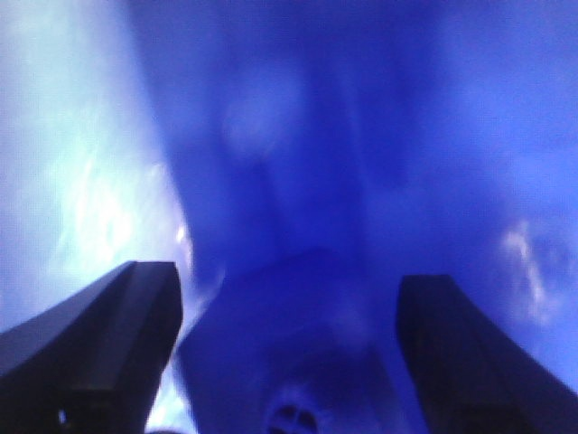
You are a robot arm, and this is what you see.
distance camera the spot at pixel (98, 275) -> 16.8 centimeters
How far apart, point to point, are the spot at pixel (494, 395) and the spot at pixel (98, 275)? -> 14.1 centimeters
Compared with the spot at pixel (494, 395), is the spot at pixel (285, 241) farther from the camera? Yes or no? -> Yes
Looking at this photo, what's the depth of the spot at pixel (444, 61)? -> 16.5 centimeters
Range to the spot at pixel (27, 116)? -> 17.4 centimeters
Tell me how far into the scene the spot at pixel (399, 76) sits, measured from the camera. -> 16.5 centimeters
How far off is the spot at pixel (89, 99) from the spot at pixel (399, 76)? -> 11.8 centimeters
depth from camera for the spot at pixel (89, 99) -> 17.3 centimeters
